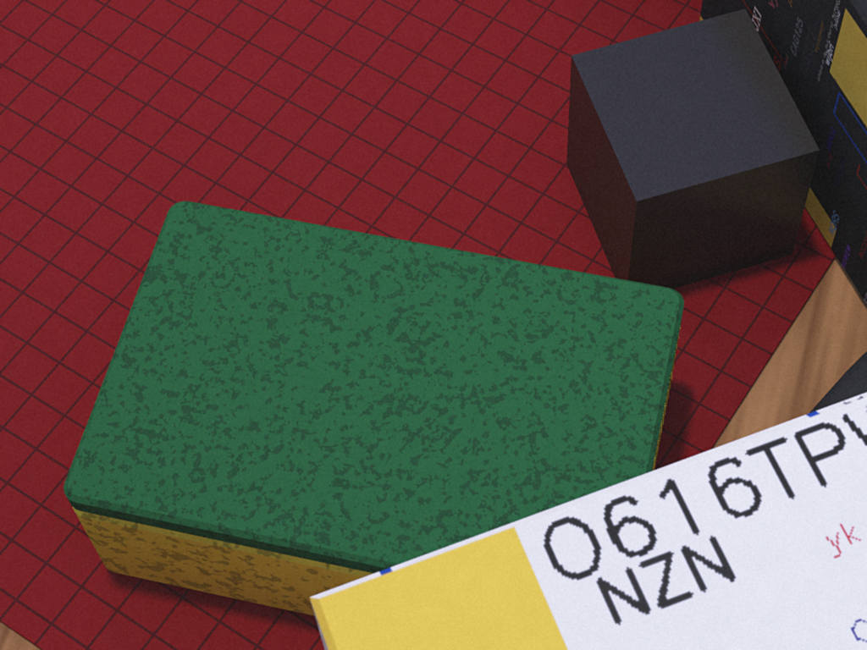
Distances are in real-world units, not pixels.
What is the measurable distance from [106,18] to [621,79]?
0.141 metres

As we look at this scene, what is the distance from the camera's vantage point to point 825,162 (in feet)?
1.203

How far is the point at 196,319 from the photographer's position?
0.335 meters

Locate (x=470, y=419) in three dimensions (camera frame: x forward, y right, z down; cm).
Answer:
(32.1, 0.7, 1.8)

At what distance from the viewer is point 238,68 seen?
0.415 m

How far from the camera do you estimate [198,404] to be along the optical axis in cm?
32.5

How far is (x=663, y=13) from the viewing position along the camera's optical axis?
1.371 ft

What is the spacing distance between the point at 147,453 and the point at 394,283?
59 millimetres

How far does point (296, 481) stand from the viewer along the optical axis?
12.44 inches

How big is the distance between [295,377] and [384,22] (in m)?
0.127

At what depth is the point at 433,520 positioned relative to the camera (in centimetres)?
31.1

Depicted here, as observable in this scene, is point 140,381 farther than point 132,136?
No

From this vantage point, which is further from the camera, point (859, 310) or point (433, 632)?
point (859, 310)

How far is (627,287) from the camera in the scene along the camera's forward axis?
33.4 cm

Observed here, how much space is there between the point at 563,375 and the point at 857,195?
81 millimetres

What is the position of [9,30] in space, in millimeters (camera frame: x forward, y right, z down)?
(424, -106, -74)

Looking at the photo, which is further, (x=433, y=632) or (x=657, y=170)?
(x=657, y=170)
